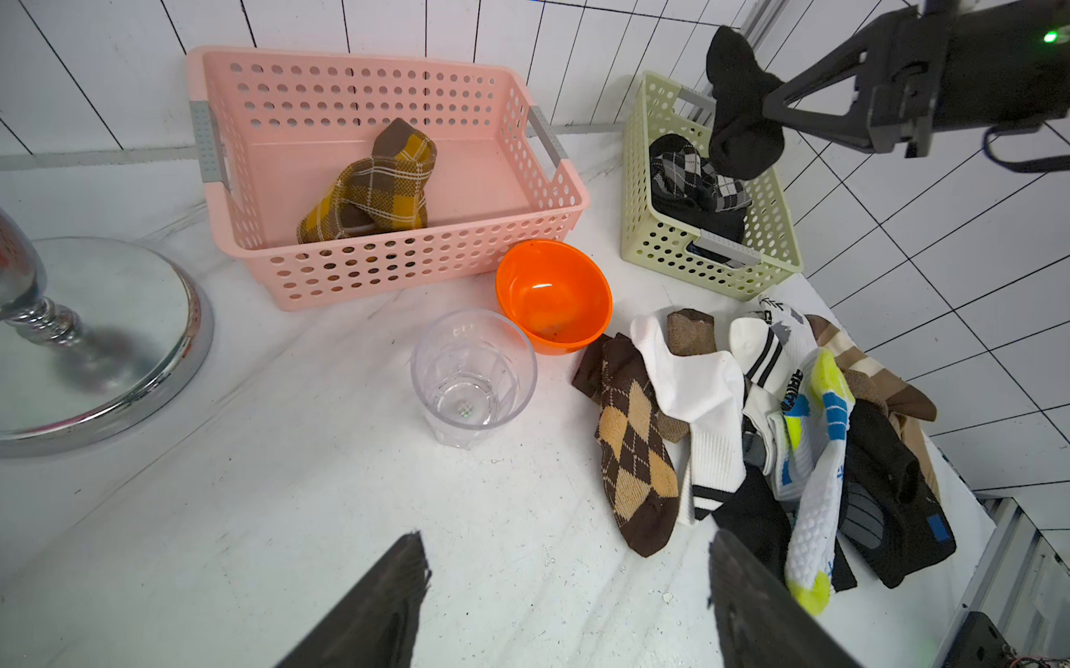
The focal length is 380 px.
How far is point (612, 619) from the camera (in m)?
0.288
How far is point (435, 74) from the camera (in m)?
0.406
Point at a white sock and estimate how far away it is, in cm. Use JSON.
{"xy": [696, 381], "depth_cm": 35.5}
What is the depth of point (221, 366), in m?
0.277
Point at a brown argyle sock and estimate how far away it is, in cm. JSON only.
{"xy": [637, 465], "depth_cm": 33.2}
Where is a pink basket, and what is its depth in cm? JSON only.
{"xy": [291, 112], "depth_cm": 36.8}
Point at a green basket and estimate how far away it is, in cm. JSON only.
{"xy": [655, 237], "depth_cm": 42.7}
